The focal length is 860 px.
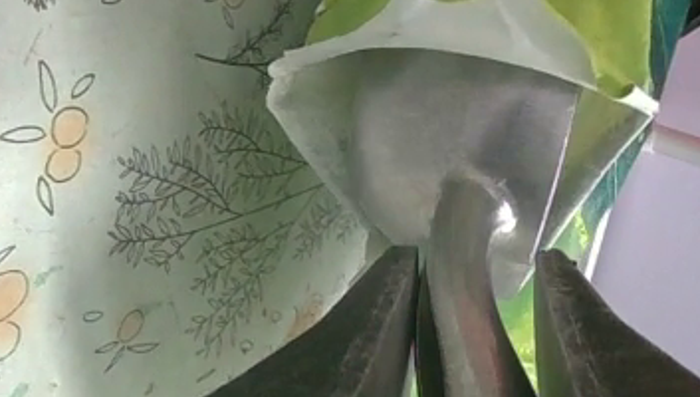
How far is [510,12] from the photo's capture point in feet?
0.504

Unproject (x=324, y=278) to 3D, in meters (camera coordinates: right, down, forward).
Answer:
(-0.008, 0.028, 0.309)

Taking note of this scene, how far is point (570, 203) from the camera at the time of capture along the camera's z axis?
155mm

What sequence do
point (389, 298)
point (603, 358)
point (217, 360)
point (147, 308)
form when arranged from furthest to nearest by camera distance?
1. point (217, 360)
2. point (147, 308)
3. point (389, 298)
4. point (603, 358)

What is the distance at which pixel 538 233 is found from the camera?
0.477ft

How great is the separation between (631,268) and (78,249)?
0.658 m

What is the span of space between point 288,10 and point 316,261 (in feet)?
0.303

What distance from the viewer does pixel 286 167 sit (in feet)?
0.877

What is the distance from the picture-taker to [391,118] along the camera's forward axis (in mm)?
158

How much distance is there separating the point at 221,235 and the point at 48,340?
0.059 meters

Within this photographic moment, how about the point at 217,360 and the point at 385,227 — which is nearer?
the point at 385,227

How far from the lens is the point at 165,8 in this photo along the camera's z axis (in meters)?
0.202

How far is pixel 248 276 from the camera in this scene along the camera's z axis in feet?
0.869

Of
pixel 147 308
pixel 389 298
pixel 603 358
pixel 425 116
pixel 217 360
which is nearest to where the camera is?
pixel 603 358

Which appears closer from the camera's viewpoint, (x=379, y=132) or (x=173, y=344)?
(x=379, y=132)

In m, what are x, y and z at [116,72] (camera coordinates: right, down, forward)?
(-0.050, -0.028, 0.195)

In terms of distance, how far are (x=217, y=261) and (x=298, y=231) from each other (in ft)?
0.136

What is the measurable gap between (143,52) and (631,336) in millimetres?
138

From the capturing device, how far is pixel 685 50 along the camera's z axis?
721 mm

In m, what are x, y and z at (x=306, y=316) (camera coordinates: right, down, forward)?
(-0.014, 0.041, 0.304)

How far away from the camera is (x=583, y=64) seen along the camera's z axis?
0.149 m

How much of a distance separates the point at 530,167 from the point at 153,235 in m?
0.110

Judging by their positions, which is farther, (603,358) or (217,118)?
(217,118)
